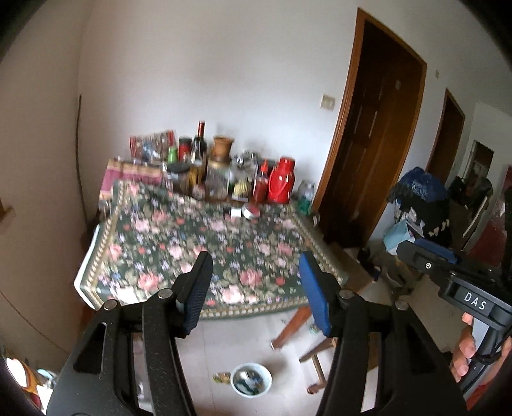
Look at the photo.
To grasp the red thermos, what opening width is needed? No need to be exact. Use a full sentence. Answer: Width-wise, the red thermos comes in at 4 in.
how long the red thermos in real life
No need to be exact. Use a full sentence. Answer: The overall length of the red thermos works out to 8 in.
Estimate the real-world distance between the round tin at (x=250, y=212) and the floral tablecloth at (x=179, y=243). No need to be exact. Use a full sentence. Answer: A straight line from the round tin to the floral tablecloth would be 11 in long.
Is it the floral tablecloth or the round tin that's farther from the camera? Use a full sentence. Answer: Given the floral tablecloth and the round tin, the farther one from the lens is the round tin.
How far are the table leg at (x=291, y=323) and the red thermos at (x=282, y=184) from each other? No need to be exact. Use a full sentence. Answer: The distance of the table leg from the red thermos is about 24 in.
